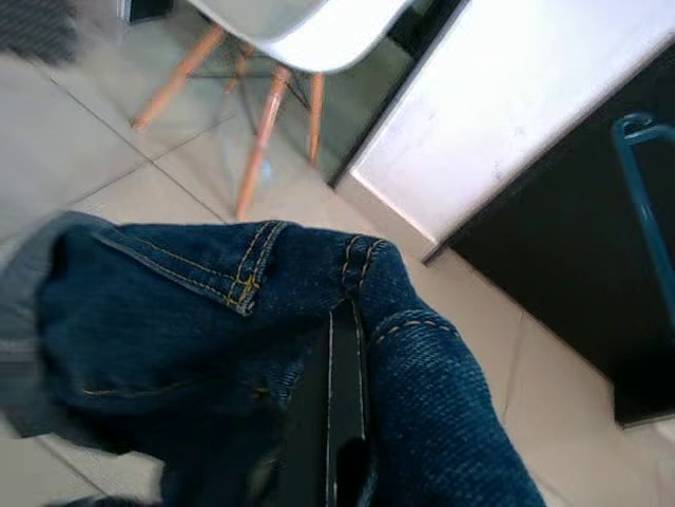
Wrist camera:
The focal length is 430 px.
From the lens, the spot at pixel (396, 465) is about 6.9cm away.
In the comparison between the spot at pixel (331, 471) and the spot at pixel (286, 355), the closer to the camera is the spot at pixel (331, 471).
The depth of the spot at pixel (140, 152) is 100.2cm.
